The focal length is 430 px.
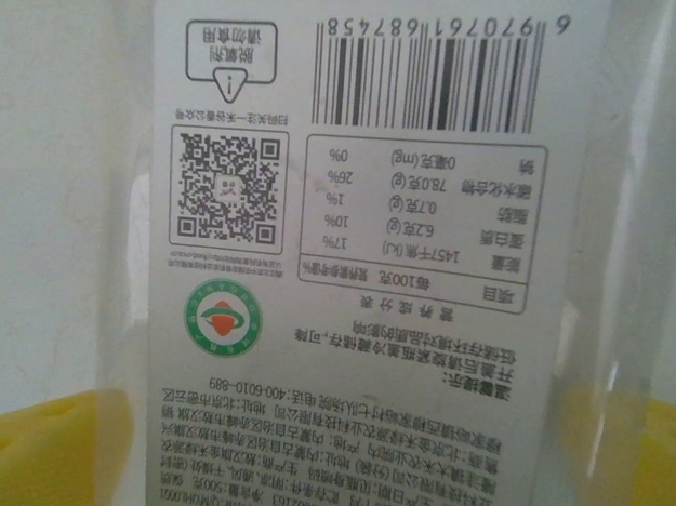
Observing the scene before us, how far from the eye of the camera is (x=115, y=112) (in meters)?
0.125

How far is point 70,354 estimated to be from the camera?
0.138m

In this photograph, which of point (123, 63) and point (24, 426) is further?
point (123, 63)

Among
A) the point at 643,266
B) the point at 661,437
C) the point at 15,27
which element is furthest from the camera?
the point at 15,27

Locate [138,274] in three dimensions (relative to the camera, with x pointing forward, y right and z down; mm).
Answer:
(135, -64, 7)

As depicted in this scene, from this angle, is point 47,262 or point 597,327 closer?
point 597,327

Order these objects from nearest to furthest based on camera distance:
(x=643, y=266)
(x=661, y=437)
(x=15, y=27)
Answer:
(x=661, y=437) < (x=643, y=266) < (x=15, y=27)

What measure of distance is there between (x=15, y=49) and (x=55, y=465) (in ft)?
0.416

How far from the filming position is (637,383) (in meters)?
0.103

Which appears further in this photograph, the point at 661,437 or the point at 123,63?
the point at 123,63

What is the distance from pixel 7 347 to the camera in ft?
0.474

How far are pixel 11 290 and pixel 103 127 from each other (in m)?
0.066

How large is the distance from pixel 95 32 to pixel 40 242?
0.068 metres

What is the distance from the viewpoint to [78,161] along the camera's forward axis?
0.129 meters

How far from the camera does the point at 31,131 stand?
132 millimetres

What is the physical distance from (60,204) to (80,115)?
0.029 meters

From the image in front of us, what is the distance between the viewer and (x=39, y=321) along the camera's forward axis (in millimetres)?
140

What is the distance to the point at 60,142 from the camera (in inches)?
5.12

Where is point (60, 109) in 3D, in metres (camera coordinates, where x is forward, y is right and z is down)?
(0.129, -0.085, -0.044)

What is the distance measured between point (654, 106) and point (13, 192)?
18.6 cm

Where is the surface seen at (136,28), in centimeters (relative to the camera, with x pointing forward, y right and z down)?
(12.0, -5.8, -6.4)

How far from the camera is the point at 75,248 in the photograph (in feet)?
0.437

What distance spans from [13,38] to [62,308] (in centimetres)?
8.5
